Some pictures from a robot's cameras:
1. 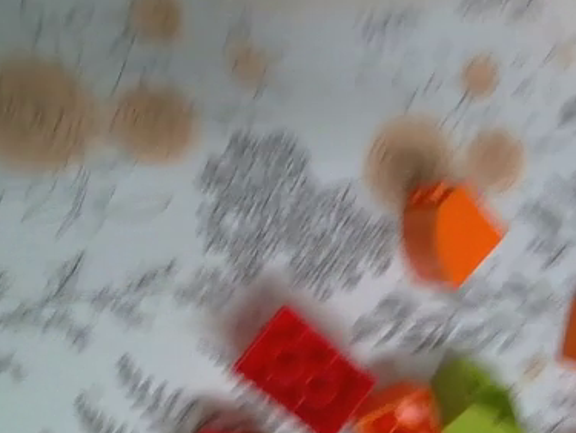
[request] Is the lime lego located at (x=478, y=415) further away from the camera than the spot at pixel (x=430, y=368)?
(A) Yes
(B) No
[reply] (B) No
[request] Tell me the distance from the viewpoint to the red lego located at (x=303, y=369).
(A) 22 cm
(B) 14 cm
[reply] (A) 22 cm
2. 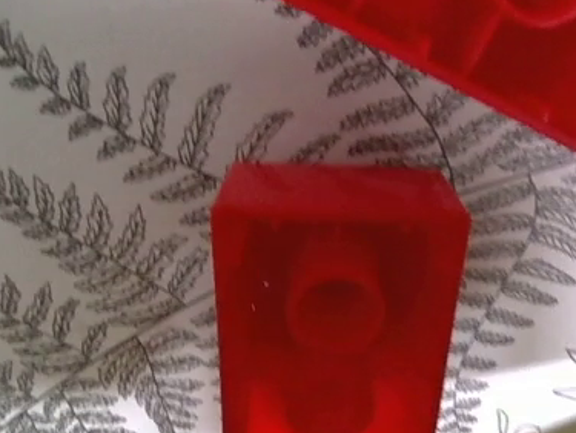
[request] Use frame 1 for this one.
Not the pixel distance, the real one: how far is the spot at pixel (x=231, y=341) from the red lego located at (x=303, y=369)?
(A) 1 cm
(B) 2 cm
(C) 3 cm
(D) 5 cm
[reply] (C) 3 cm
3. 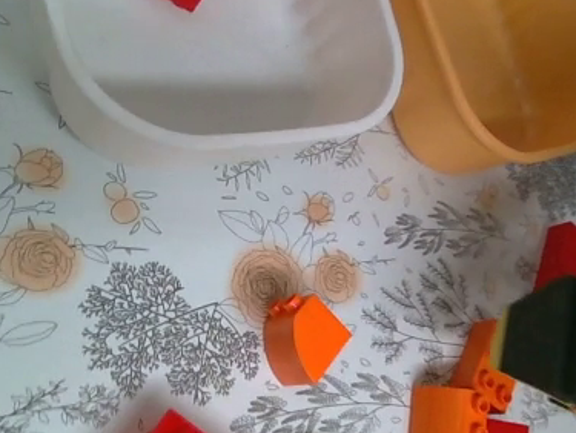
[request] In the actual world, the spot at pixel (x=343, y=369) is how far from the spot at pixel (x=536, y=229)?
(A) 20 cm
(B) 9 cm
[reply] (A) 20 cm
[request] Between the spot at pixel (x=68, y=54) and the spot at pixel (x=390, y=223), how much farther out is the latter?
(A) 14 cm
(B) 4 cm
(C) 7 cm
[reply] (A) 14 cm
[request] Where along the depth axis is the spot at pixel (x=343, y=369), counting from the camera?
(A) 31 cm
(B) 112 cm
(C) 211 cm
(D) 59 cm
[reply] (A) 31 cm
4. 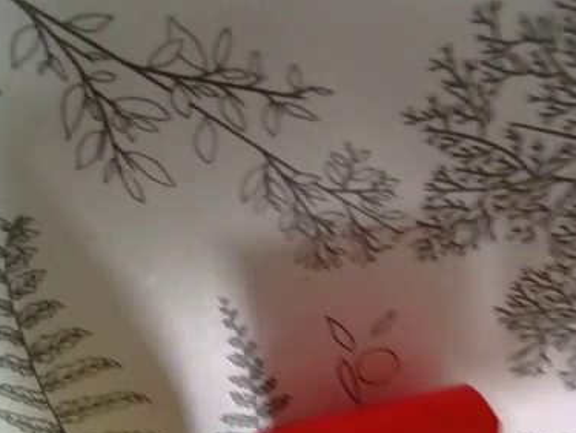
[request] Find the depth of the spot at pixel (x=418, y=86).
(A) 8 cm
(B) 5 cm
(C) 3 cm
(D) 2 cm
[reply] (A) 8 cm
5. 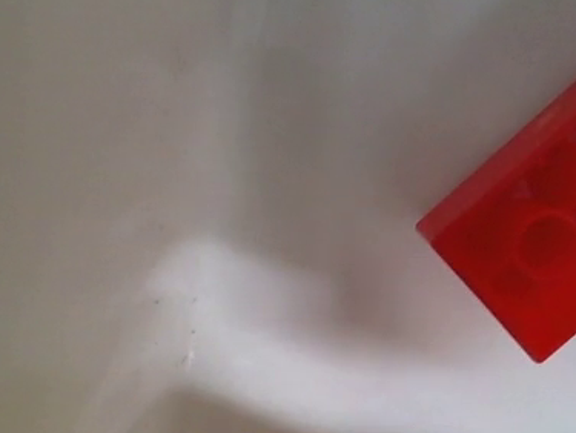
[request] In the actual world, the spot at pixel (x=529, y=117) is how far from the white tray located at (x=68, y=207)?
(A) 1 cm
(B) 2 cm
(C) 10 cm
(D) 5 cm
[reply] (C) 10 cm
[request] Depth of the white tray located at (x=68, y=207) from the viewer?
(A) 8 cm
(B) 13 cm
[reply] (B) 13 cm
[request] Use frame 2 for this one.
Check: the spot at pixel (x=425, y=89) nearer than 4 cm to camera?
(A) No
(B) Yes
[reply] (A) No
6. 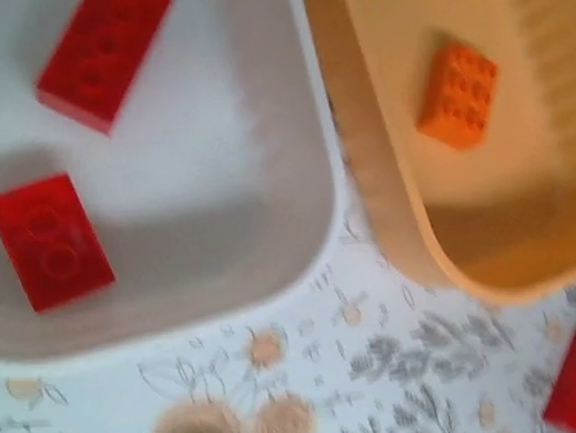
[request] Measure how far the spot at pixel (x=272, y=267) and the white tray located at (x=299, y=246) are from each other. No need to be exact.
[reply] 2 cm.
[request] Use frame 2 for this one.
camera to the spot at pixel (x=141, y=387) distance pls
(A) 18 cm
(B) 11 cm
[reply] (B) 11 cm
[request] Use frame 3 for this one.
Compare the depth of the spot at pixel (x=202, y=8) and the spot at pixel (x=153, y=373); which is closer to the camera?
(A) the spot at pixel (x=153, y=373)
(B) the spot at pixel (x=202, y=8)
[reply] (A) the spot at pixel (x=153, y=373)
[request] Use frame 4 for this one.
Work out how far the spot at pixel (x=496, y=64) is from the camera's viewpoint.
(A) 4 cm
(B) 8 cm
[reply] (B) 8 cm
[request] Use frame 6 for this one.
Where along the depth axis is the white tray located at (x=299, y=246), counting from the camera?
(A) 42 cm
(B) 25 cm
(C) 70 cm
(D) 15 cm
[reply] (B) 25 cm
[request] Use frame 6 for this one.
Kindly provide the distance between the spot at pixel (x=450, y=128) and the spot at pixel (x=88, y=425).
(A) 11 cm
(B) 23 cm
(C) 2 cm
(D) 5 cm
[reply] (B) 23 cm
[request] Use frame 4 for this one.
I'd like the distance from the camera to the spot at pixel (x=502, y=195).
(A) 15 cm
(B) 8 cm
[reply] (B) 8 cm
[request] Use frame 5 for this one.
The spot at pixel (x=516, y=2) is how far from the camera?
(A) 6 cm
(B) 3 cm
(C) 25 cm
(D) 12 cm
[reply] (D) 12 cm
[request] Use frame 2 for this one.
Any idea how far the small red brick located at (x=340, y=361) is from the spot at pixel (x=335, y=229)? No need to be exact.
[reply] 2 cm.
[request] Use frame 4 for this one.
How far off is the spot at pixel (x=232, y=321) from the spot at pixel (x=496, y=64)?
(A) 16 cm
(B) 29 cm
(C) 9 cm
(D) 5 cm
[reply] (D) 5 cm
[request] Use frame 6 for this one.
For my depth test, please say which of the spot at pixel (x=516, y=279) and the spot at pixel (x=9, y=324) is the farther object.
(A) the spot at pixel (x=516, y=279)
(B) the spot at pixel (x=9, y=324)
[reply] (A) the spot at pixel (x=516, y=279)
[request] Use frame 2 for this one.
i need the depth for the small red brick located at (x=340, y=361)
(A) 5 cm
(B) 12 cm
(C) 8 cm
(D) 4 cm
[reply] (C) 8 cm
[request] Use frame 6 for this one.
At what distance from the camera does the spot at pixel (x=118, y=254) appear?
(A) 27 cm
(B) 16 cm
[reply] (A) 27 cm
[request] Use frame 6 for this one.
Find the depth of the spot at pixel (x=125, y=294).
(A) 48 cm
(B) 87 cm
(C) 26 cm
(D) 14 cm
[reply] (C) 26 cm
